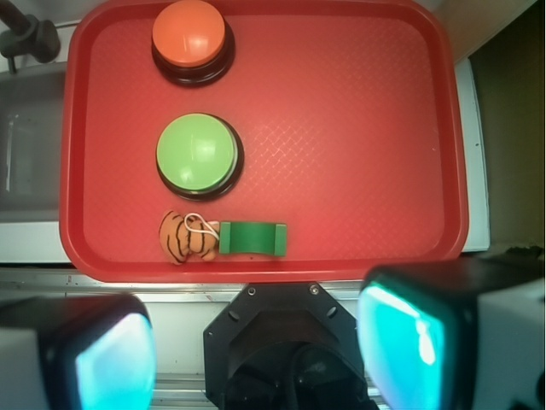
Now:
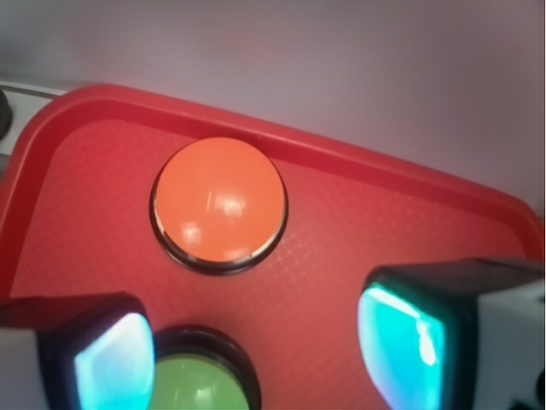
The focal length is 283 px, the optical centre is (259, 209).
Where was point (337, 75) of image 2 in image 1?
out of view
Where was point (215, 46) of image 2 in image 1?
out of view
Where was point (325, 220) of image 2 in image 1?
[262, 42]
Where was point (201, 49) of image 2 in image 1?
out of view
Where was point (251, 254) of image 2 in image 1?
[212, 55]
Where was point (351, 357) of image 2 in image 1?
[297, 118]
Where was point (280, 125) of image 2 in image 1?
out of view
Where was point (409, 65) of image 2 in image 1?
out of view
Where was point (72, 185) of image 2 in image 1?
[107, 61]
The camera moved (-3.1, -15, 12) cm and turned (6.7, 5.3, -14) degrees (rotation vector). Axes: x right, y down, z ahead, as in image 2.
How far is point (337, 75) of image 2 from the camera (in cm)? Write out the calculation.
In image 1: out of view, so can't triangulate
Depth by eye ≈ 15.9 cm
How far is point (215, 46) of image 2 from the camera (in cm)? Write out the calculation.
In image 1: out of view, so can't triangulate
Depth by eye ≈ 15.8 cm
